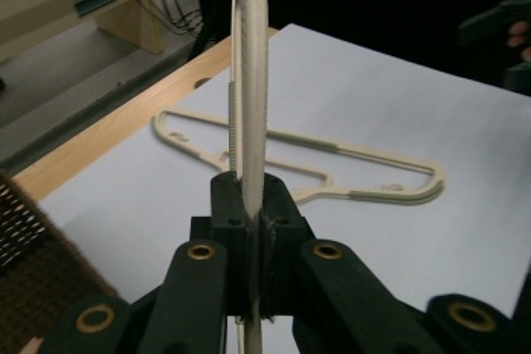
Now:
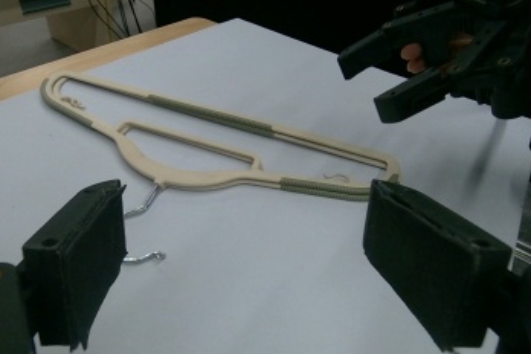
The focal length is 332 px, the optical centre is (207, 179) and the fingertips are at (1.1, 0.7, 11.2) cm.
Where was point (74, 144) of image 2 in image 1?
[189, 173]
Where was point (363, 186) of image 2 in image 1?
[414, 193]
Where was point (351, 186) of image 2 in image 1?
[404, 194]
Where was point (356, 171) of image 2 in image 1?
[407, 180]
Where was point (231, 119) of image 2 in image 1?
[303, 141]
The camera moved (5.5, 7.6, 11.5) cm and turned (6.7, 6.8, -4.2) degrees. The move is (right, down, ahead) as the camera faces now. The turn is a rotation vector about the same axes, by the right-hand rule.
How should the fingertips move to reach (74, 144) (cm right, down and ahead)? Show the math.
Match in image 1: (189, 173)
Lens distortion: small
Without the rotation = (189, 173) rotated by (-6.7, -6.8, 4.2) degrees = (148, 209)
Shift in x = 148 - 74 = 74 px
Pixels from centre = 148 - 207 = -59 px
Depth = (focal length · move right - pixels from centre · move ahead) / shift = (332 · 5.5 - (-59) · 11.5) / 74 = (1826 - (-678.5)) / 74 = 2504.5 / 74 = 33.8 cm
Right of the camera ≈ -13.8 cm
Down from the camera ≈ -3.6 cm
Offset = (right, down, depth) - fingertips = (-13.8, -3.6, 33.8) - (1.1, 0.7, 11.2) = (-14.9, -4.3, 22.6) cm
Would closing now pinch that exact spot? no
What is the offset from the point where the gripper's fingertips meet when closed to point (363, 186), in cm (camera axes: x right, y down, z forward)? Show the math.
Match in image 1: (414, 193)
Lens distortion: small
Without the rotation = (414, 193) rotated by (-6.7, -6.8, 4.2) degrees = (362, 243)
Shift in y = 243 - 186 = 57 px
Pixels from centre = 243 - 179 = 64 px
Depth = (focal length · move down - pixels from centre · move ahead) / shift = (332 · 7.6 - 64 · 11.5) / 57 = (2523.2 - 736) / 57 = 1787.2 / 57 = 31.4 cm
Right of the camera = (x - centre x) · depth / focal length = (363 - 207) · 31.4 / 332 = 14.8 cm
Down from the camera = (y - centre y) · depth / focal length = (186 - 179) · 31.4 / 332 = 0.7 cm
Offset = (right, down, depth) - fingertips = (14.8, 0.7, 31.4) - (1.1, 0.7, 11.2) = (13.7, 0.0, 20.2) cm
Would closing now pinch that exact spot? no
